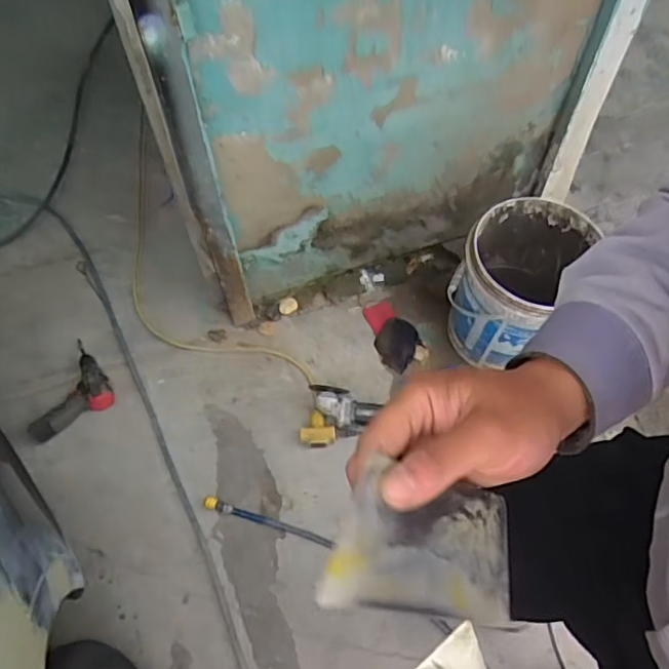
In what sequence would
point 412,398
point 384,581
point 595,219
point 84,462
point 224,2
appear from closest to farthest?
point 384,581, point 412,398, point 224,2, point 84,462, point 595,219

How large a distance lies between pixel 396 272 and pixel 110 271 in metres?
0.789

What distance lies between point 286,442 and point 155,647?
1.658 ft

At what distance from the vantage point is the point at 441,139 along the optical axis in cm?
129.4

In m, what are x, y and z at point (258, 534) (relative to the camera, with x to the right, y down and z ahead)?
(-0.171, 0.446, 1.311)

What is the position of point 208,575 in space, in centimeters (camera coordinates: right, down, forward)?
(-27.3, 52.3, 127.3)

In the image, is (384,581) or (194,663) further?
(194,663)

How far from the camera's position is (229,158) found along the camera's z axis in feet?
3.737

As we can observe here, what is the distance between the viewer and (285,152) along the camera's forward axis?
118.0cm

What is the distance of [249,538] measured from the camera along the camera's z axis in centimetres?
130.8

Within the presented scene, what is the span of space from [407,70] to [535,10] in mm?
266

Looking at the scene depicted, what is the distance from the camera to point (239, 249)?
134.5 cm

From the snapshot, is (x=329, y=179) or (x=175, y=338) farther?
(x=175, y=338)

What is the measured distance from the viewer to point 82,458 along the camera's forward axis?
54.06 inches

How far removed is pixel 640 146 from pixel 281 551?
5.262ft

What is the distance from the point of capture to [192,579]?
1.268 metres

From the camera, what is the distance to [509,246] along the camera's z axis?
1.417 m

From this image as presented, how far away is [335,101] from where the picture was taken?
3.683 feet

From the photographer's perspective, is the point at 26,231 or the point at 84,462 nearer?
the point at 84,462

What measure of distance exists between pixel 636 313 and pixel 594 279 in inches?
1.42

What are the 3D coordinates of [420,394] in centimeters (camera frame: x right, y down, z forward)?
(4.6, 3.2, 31.5)

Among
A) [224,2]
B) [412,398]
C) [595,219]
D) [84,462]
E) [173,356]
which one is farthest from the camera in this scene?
[595,219]

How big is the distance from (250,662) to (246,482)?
1.206 feet
